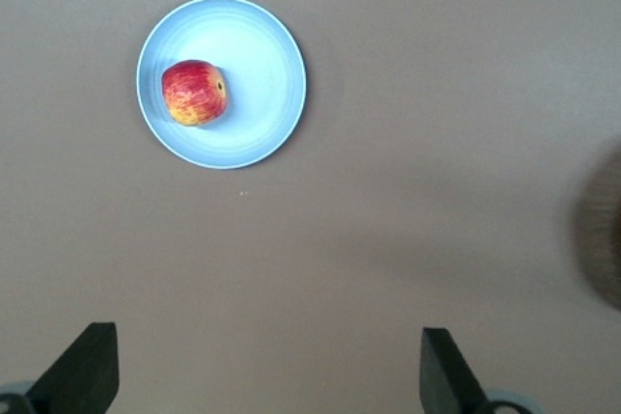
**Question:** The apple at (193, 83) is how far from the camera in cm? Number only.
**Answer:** 55.2

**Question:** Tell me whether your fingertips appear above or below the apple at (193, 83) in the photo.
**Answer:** below

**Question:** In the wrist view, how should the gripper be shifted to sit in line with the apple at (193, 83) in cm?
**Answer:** 10.7 left, then 11.3 up

